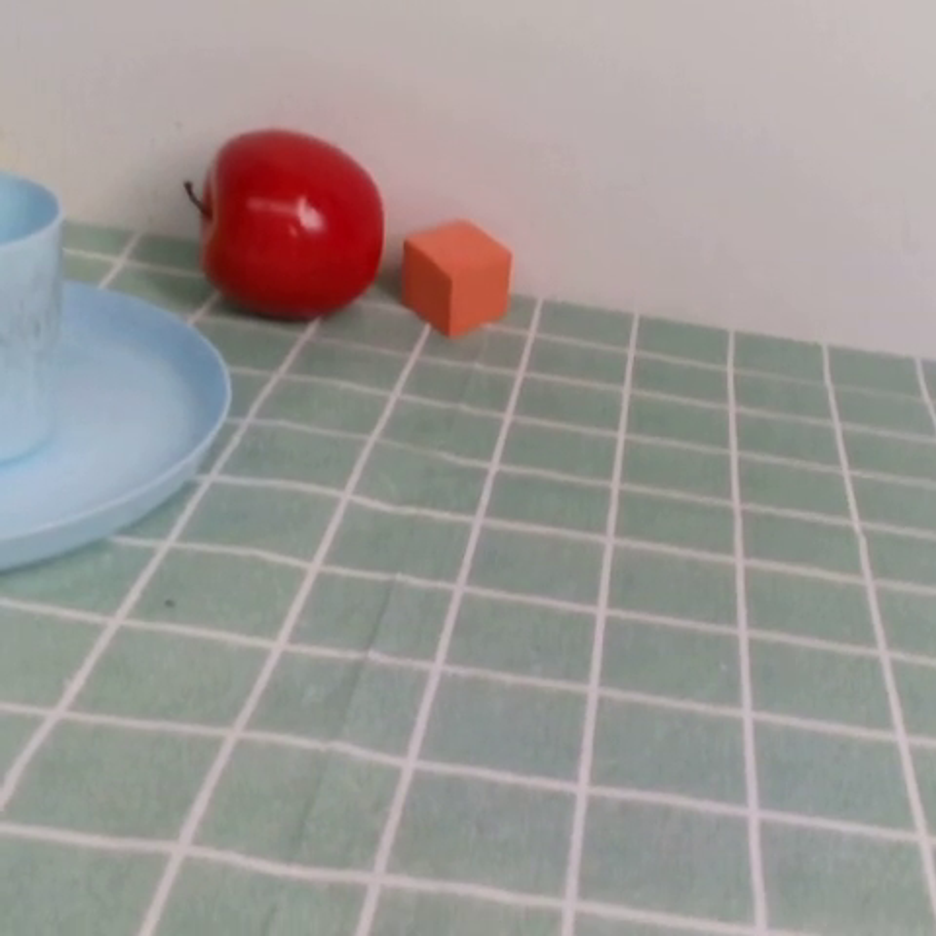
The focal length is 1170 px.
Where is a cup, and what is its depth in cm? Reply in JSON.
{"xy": [32, 225], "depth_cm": 40.1}
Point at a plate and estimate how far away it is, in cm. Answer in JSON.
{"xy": [141, 385], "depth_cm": 46.5}
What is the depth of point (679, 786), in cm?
34.2
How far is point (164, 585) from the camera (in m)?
0.378
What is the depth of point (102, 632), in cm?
35.6
